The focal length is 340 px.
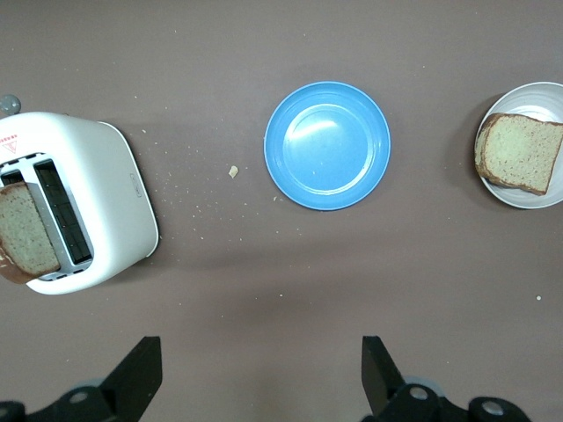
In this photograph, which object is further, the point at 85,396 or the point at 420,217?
the point at 420,217

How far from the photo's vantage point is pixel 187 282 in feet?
1.92

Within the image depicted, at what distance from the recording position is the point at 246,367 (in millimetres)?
607

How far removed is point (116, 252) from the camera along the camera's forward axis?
428mm

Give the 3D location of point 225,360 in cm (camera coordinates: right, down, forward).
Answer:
(-10.4, 25.9, 60.5)

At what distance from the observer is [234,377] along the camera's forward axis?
0.61 metres

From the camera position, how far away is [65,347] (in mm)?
599

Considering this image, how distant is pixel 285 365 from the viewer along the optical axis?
23.89 inches

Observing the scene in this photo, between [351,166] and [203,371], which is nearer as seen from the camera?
[351,166]

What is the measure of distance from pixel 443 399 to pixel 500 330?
0.62 meters

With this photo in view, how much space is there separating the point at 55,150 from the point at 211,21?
30.3 centimetres

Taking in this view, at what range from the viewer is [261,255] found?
0.58 metres

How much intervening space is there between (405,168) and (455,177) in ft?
0.28

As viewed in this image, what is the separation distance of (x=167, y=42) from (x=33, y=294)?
1.584ft

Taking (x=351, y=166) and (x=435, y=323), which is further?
(x=435, y=323)

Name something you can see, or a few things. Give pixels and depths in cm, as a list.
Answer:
- beige plate (528,198): 55.3 cm
- toaster (98,176): 42.5 cm

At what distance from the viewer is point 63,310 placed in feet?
1.93

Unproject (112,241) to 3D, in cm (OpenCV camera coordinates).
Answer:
(-21.4, 3.3, 42.1)
